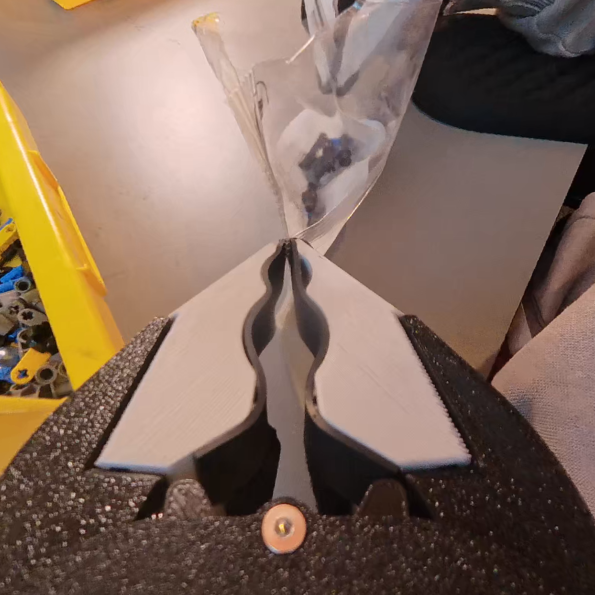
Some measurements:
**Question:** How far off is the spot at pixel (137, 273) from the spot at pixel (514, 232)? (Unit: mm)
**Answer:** Somewhere around 218 mm.

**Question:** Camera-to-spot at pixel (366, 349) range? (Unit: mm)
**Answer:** Roughly 88 mm from the viewpoint.

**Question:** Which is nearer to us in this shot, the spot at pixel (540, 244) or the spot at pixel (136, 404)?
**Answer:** The closer one is the spot at pixel (136, 404).

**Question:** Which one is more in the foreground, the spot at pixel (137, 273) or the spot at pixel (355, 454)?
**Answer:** It looks like the spot at pixel (355, 454) is nearer.

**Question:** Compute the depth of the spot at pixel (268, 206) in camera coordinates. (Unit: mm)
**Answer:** That's 232 mm.

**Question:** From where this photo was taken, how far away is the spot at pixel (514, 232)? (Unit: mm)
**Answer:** Roughly 228 mm.

